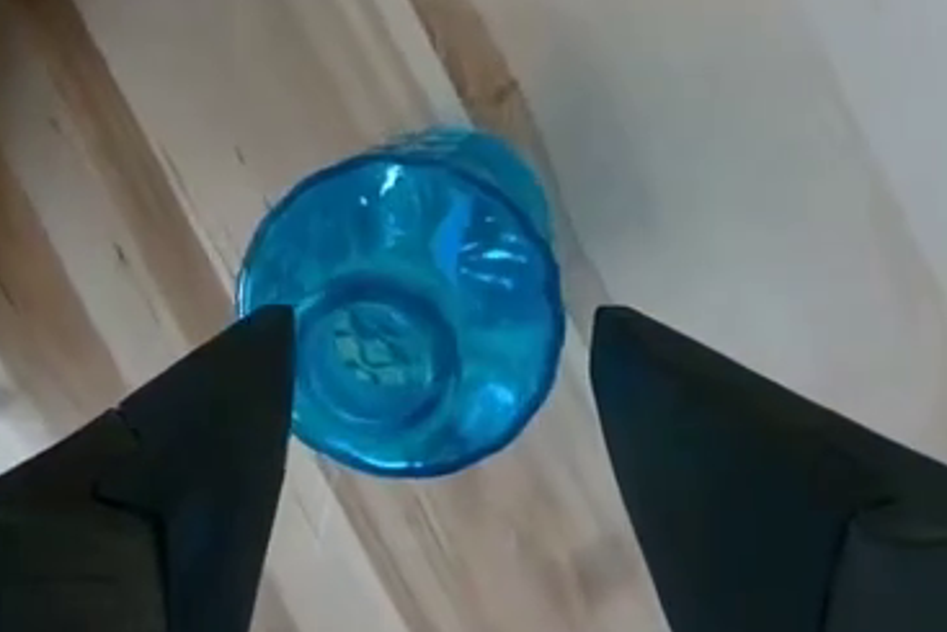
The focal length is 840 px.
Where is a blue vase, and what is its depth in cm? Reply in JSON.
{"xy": [401, 308], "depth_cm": 13.7}
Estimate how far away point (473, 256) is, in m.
0.142
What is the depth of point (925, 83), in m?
0.211
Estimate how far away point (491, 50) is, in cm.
22.8
